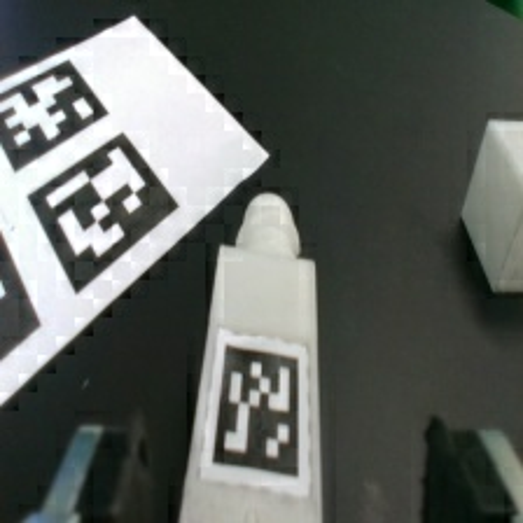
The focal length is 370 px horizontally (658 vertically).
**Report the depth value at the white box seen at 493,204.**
0.158 metres

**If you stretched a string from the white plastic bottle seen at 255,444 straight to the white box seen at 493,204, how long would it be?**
0.129 metres

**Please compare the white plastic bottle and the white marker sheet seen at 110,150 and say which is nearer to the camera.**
The white plastic bottle

